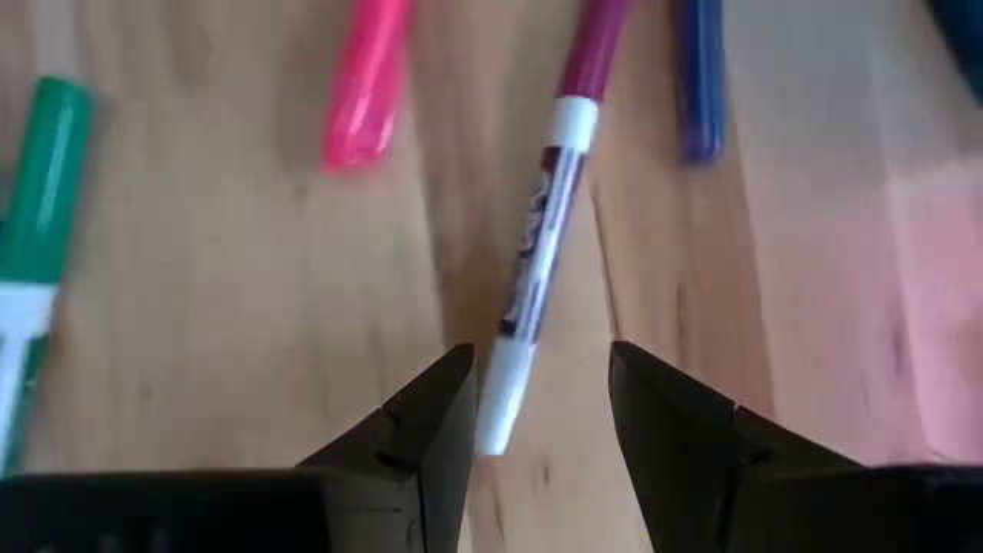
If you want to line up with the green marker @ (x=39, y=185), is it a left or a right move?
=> left
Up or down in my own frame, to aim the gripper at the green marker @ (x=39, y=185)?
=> up
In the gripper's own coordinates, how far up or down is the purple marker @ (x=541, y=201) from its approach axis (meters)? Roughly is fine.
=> 0.03 meters up
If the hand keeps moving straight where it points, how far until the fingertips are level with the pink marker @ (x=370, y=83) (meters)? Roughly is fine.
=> ~0.03 meters
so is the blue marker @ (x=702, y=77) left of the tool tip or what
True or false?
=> false
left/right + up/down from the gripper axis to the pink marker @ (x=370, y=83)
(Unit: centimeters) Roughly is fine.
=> 4 centimeters to the left, then 6 centimeters up
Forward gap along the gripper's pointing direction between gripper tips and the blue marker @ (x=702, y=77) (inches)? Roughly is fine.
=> ~2 inches
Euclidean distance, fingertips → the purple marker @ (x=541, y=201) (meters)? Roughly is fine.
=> ~0.04 meters
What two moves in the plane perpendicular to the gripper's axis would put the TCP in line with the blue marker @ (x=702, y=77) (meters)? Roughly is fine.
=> 0.04 meters to the right, then 0.06 meters up
